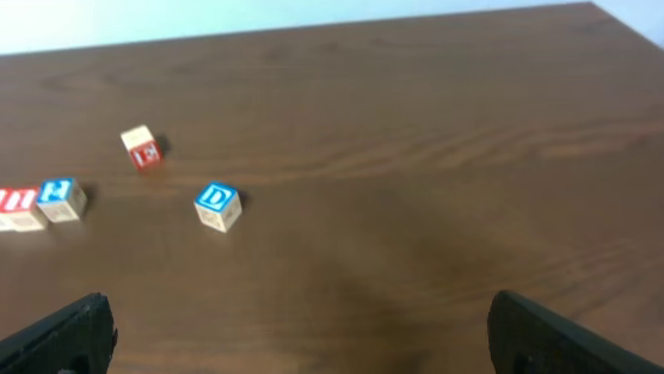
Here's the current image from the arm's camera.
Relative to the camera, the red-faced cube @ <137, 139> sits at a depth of 16 in.
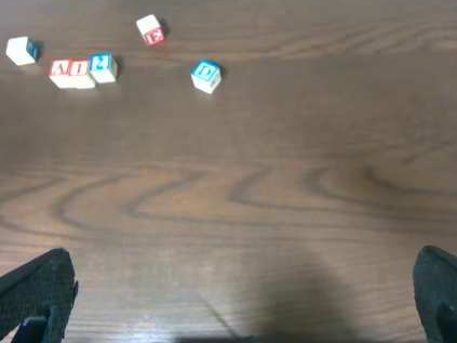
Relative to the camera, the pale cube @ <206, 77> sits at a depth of 19 in.
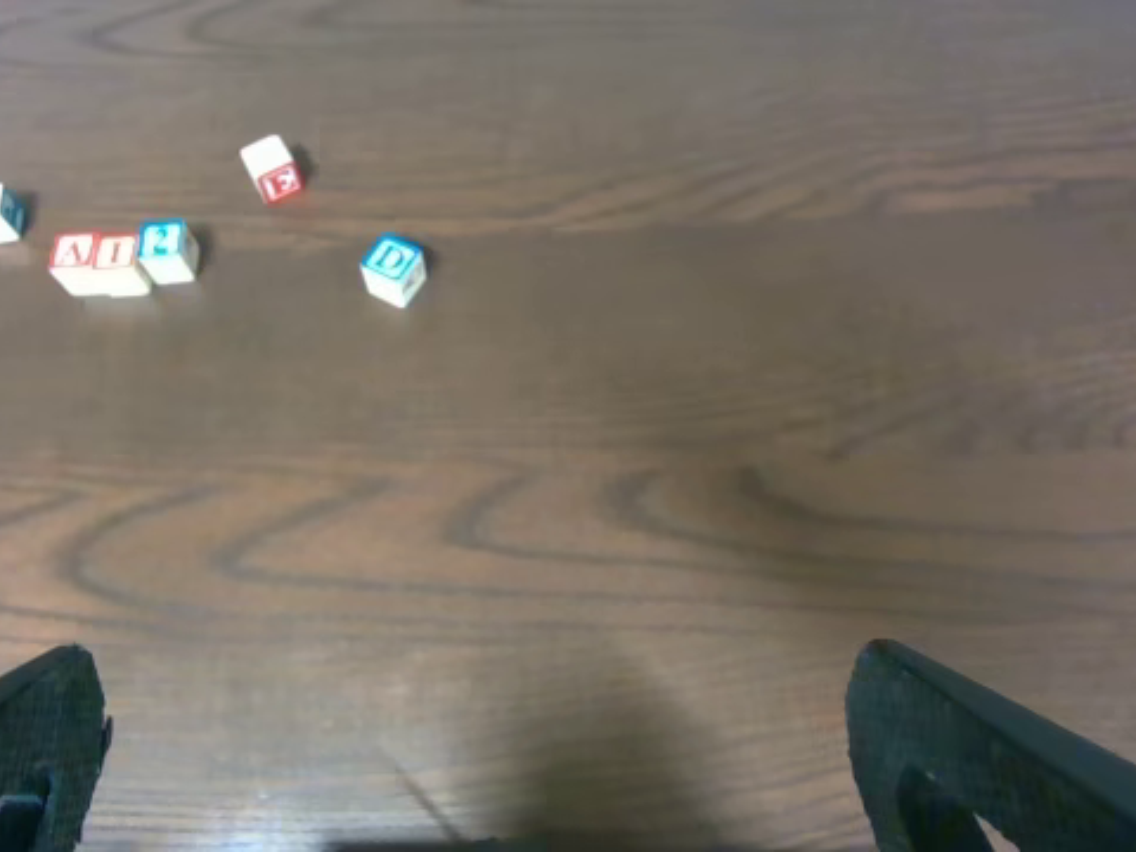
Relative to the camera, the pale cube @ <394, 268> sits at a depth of 19 in.
